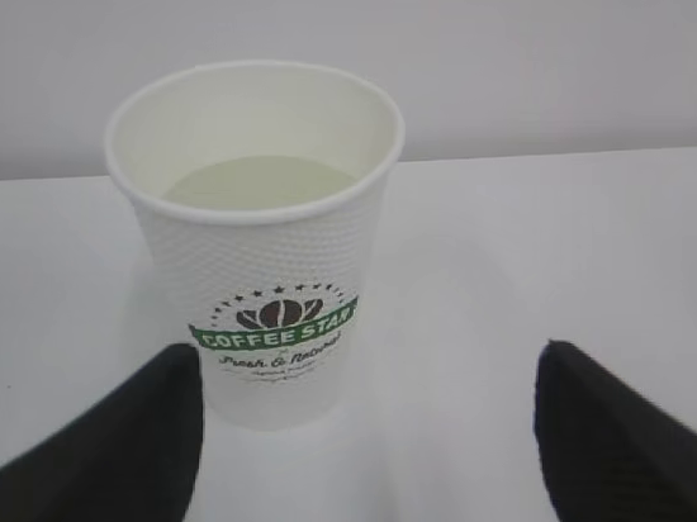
(1) Can you see whether the surface at <456, 80> or the surface at <102, 19> is farther from the camera?
Solution: The surface at <456, 80>.
(2) Relative to the camera, is the surface at <330, 455> farther off than the surface at <383, 267>? Yes or no?
Solution: No.
(3) Estimate the distance from the camera to the surface at <591, 342>.
Solution: 28.3 cm.
(4) Pick the nearer of the surface at <532, 383> and the surface at <643, 14>.
Solution: The surface at <532, 383>.
(5) Estimate how far the surface at <532, 383> lies from the surface at <330, 455> in the physical scene.
Solution: 9.1 cm.
(6) Any idea how far the surface at <102, 19> is from the surface at <643, 14>?
Solution: 30.4 cm.
(7) how far between the surface at <456, 80> and the surface at <383, 267>
Solution: 13.8 cm.
